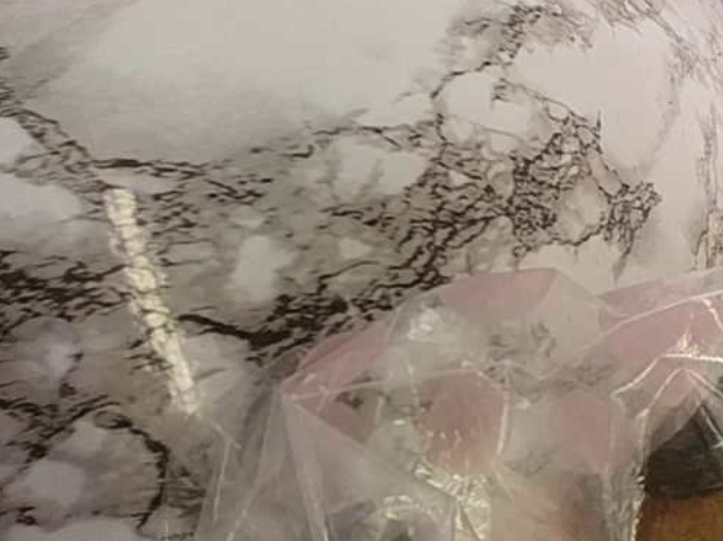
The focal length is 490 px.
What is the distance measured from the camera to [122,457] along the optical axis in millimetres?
78

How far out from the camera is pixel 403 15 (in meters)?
0.135

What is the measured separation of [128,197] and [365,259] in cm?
5.4

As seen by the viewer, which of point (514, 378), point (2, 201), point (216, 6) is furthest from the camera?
point (514, 378)

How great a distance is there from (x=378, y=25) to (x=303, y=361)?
9.5cm

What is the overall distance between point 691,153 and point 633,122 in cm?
8.2

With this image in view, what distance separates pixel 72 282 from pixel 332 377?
0.056m

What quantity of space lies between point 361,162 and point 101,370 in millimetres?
75

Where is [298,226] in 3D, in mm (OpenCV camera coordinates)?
(-14, -10, 106)

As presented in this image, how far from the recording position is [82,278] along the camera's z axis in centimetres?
8.1

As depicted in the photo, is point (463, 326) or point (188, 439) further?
point (463, 326)

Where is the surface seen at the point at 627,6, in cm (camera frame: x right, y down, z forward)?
(16.2, -16.8, 24.5)

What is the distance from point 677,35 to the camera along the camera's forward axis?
0.970 feet

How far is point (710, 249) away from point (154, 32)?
293mm

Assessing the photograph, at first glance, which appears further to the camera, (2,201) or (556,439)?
(556,439)

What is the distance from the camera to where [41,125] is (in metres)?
0.080

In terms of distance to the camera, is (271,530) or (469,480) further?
(469,480)

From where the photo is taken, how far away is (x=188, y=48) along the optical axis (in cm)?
9.9

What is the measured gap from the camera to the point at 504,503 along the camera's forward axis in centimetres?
11.9

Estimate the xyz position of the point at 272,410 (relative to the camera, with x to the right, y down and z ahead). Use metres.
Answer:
(-0.018, 0.028, 0.095)

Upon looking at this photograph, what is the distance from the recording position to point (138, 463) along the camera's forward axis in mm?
80

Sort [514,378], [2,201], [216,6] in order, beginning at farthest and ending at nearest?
[514,378]
[216,6]
[2,201]

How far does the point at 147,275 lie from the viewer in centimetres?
8.7
